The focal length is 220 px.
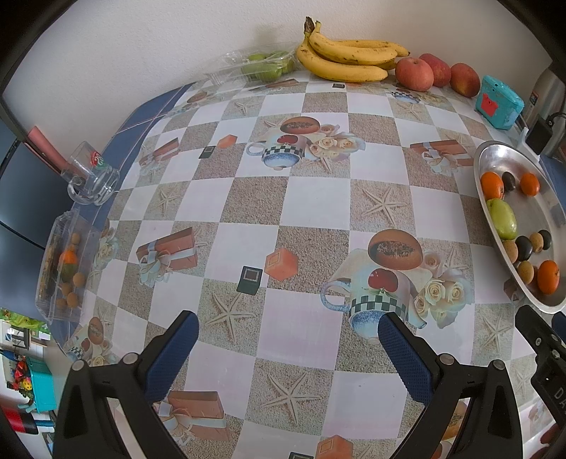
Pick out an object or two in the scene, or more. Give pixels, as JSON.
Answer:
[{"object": "clear fruit box", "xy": [65, 264]}, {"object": "glass mug", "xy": [88, 176]}]

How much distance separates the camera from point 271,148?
0.249 metres

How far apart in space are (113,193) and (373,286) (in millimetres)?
437

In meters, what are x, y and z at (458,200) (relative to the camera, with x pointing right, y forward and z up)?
(0.190, 0.180, 0.053)

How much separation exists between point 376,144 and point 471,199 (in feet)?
0.435

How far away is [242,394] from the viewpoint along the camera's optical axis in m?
0.155

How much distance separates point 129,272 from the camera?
0.737 ft

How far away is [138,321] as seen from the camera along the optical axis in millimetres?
199

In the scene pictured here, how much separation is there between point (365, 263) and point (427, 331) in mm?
83

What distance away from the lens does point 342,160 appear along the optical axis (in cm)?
22.4

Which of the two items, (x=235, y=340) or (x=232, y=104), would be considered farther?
(x=232, y=104)

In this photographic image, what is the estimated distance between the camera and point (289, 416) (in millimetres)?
141

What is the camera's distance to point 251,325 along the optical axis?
6.96 inches

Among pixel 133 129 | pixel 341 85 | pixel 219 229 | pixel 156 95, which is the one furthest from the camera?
pixel 156 95

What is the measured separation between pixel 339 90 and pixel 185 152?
10.37 inches

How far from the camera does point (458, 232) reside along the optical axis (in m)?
0.169

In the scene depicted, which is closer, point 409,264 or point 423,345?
point 423,345

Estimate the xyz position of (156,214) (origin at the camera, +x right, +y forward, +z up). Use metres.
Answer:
(-0.173, 0.248, 0.045)
